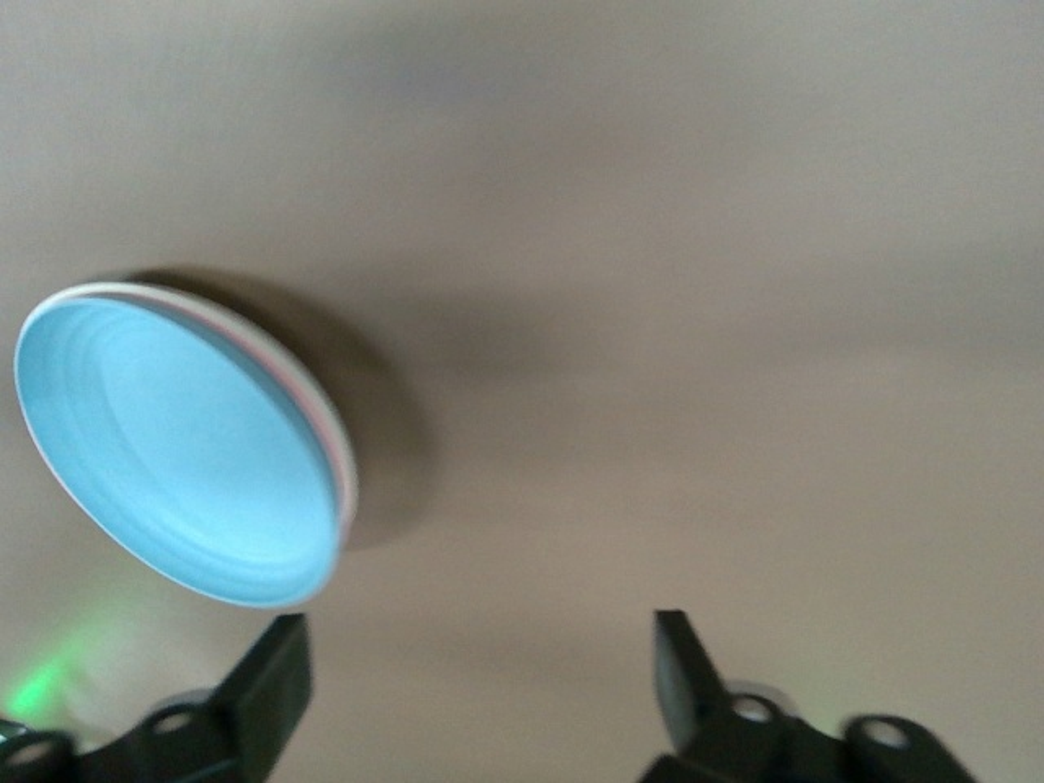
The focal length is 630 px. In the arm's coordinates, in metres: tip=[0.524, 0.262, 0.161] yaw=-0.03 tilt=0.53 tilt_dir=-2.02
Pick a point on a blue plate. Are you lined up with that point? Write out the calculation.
Blue plate: pixel (172, 449)
Spot straight below the gripper: (579, 328)
Offset right in the picture ≈ -0.231 m
Offset up in the picture ≈ -0.089 m
Picture right, in the arm's axes = (cos(yaw), sin(yaw)) = (cos(-0.03), sin(-0.03)) = (1.000, -0.030)
Picture up, in the arm's axes = (-sin(yaw), cos(yaw)) = (0.030, 1.000)
Move = offset right * picture right + offset up * picture up = -0.231 * (1.000, -0.030) + (-0.089) * (0.030, 1.000) = (-0.234, -0.082) m
Target = tip + move = (0.524, 0.262) + (-0.234, -0.082) = (0.290, 0.180) m
Length of the move = sqrt((-0.234)^2 + (-0.082)^2) = 0.248 m
Lined up (within 0.02 m)? 0.248 >= 0.02, so no
